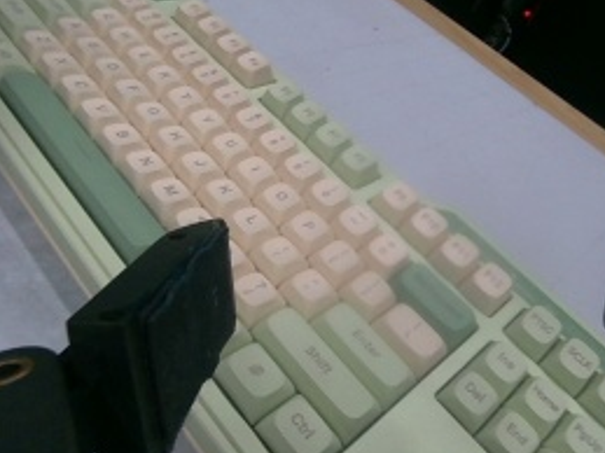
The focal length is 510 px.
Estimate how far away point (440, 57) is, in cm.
45.5
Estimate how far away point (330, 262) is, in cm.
20.3
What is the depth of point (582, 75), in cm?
172.0
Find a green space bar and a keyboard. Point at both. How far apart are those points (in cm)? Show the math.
Green space bar: pixel (127, 225), depth ≈ 18.5 cm
Keyboard: pixel (416, 391), depth ≈ 18.2 cm
Difference across the image ≈ 12.1 cm
Depth difference = 18.5 − 18.2 = 0.3 cm
Straight-line distance = √(difference across the image² + depth difference²) = √(12.1² + 0.3²) = 12.1 cm
